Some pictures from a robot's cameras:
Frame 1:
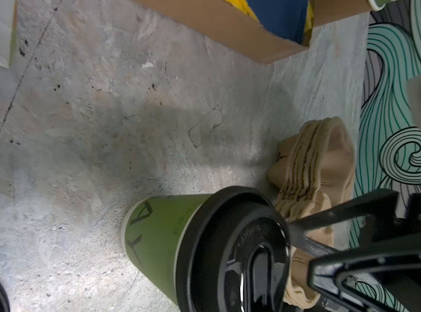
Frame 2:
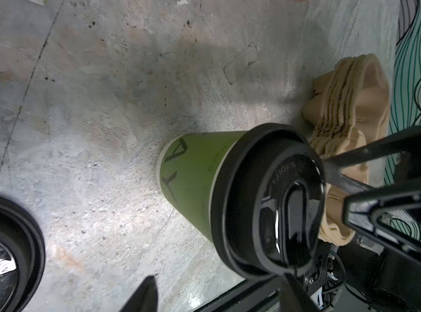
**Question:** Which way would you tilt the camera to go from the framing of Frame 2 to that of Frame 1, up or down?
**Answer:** up

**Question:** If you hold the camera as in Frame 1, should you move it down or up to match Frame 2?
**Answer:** down

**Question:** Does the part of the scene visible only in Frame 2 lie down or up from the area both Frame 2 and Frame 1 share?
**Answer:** down

